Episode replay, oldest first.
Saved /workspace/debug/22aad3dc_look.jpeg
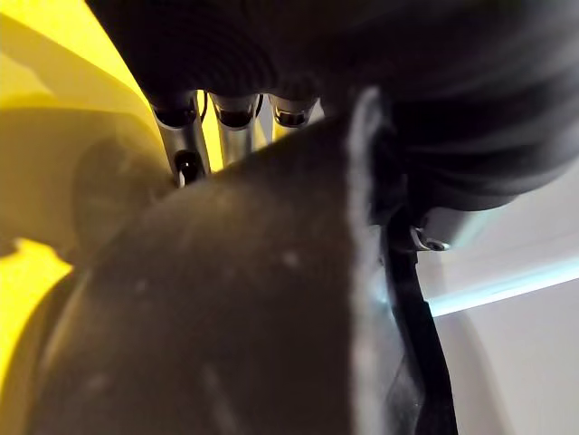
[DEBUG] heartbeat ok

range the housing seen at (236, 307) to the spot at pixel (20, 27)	0.147 metres
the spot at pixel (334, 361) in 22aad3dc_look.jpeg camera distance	0.053 metres
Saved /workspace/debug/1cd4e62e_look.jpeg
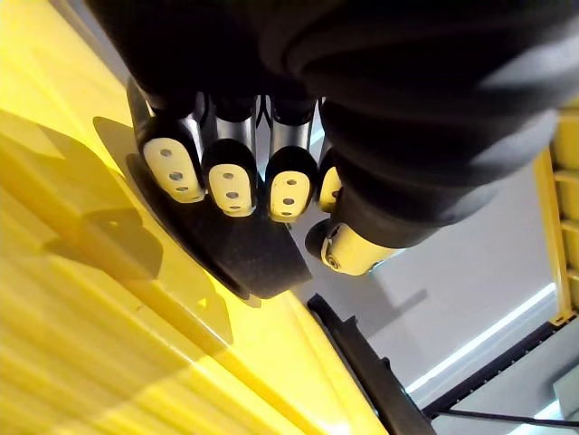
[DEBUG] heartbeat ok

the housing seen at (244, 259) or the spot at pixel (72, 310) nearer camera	the spot at pixel (72, 310)
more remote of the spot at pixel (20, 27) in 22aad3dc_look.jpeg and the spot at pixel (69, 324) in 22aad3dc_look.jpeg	the spot at pixel (20, 27) in 22aad3dc_look.jpeg
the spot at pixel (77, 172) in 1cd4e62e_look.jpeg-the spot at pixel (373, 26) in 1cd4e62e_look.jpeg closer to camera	the spot at pixel (373, 26) in 1cd4e62e_look.jpeg
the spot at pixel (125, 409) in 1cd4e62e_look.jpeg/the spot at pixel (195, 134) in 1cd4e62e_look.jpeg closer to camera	the spot at pixel (125, 409) in 1cd4e62e_look.jpeg
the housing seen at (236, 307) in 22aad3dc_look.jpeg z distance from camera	0.061 metres
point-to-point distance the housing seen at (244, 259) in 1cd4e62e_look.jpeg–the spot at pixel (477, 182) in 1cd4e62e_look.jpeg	0.127 metres
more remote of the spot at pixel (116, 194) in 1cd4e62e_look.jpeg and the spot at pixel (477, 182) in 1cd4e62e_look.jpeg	the spot at pixel (116, 194) in 1cd4e62e_look.jpeg
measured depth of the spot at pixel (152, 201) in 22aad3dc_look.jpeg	0.108 metres
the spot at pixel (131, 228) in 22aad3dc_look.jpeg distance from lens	0.086 metres
